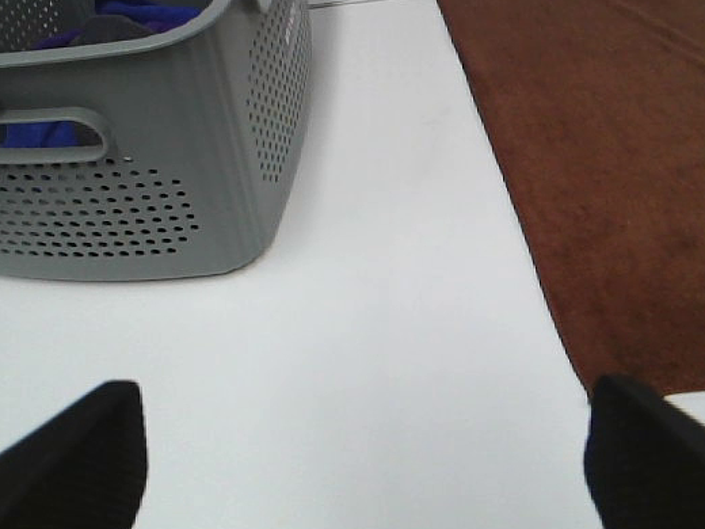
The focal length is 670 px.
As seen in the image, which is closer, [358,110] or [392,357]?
[392,357]

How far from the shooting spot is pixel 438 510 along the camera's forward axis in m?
0.362

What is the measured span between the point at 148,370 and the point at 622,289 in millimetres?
313

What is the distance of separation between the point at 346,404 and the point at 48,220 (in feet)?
0.712

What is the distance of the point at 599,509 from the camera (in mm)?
116

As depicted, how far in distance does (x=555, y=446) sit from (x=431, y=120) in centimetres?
30.0

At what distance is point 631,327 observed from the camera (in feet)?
1.391

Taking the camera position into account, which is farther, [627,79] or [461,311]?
[627,79]

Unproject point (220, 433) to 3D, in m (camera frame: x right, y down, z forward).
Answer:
(-0.078, 0.100, 0.401)

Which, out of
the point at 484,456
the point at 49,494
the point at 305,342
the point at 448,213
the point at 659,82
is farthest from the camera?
the point at 659,82

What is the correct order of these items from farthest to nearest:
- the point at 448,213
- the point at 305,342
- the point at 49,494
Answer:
1. the point at 448,213
2. the point at 305,342
3. the point at 49,494

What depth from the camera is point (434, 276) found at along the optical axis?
0.463 meters

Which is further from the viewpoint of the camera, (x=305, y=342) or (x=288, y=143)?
(x=288, y=143)

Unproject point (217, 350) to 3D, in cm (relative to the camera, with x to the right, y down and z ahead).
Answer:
(-8.7, 5.6, 43.7)

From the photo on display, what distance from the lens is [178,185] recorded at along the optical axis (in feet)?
1.304

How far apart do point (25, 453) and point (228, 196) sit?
0.333m

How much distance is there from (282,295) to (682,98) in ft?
1.239

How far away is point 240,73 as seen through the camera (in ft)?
1.266

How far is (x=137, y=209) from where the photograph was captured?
0.413 m

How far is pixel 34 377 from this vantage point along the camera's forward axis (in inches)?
17.13

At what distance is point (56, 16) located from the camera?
2.060 ft

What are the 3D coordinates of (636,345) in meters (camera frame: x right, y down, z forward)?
(0.176, 0.050, 0.416)

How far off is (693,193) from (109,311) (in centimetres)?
42.8
